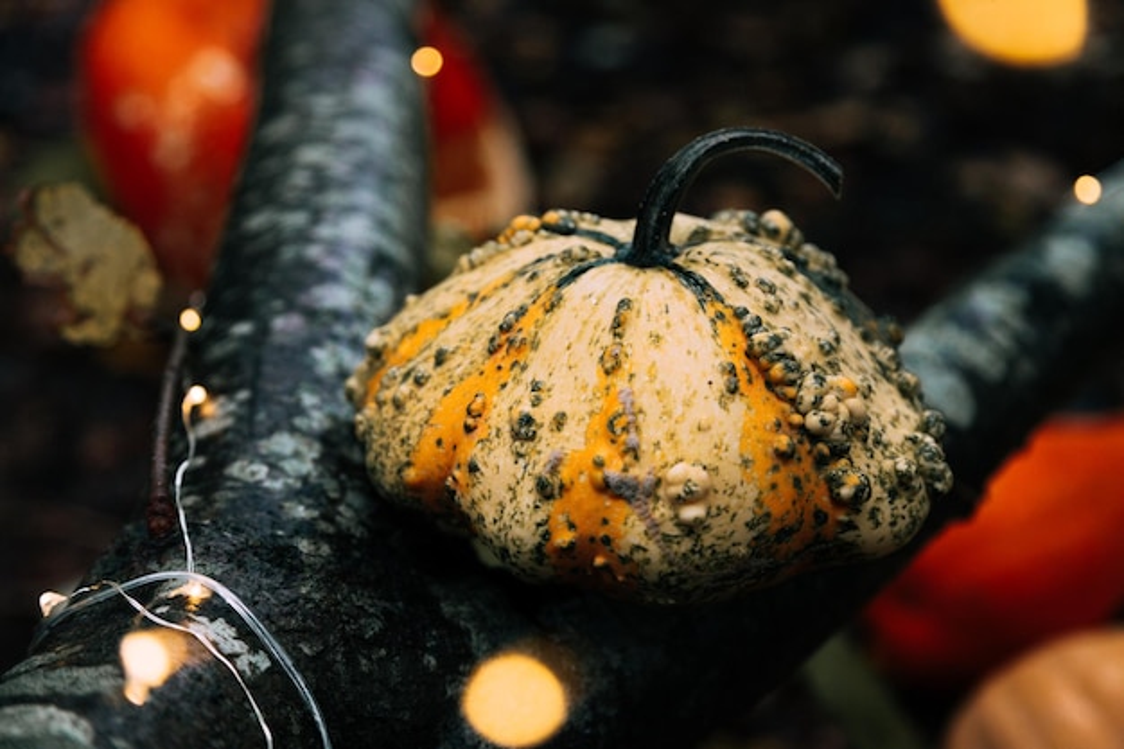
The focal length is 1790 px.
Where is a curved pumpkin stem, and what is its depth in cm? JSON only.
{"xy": [692, 164], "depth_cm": 37.4}
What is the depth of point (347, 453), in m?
0.423
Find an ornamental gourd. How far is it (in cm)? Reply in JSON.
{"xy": [654, 397], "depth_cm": 36.1}
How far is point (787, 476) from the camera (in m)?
0.362
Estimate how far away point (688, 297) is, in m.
0.374
